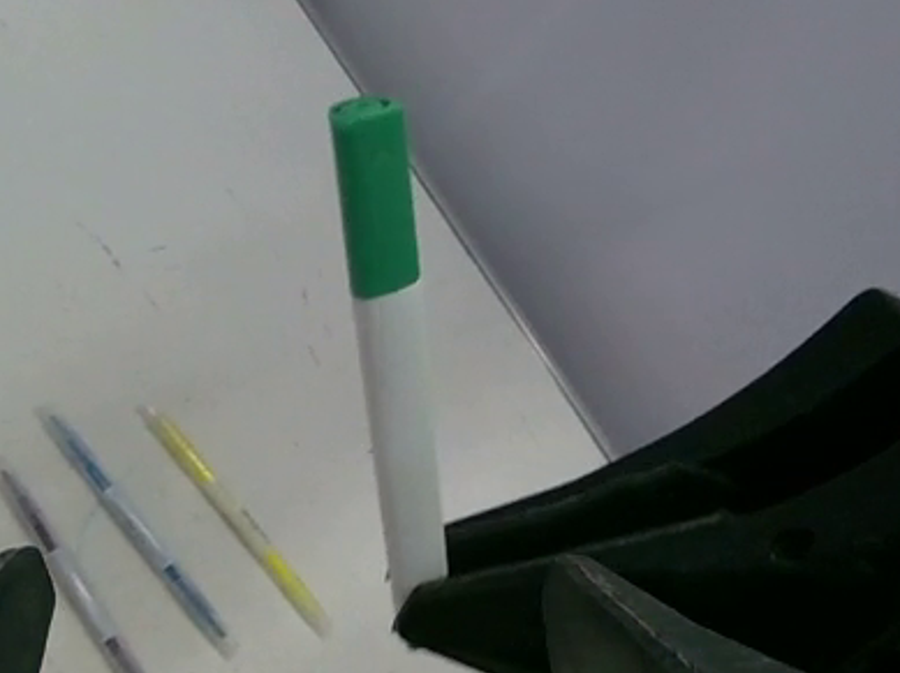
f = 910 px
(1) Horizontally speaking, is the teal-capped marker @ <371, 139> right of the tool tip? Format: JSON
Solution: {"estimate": true}
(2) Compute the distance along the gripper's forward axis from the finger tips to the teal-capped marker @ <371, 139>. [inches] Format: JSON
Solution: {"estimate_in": 1.7}
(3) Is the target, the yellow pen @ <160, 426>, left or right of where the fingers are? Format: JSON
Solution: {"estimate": "left"}
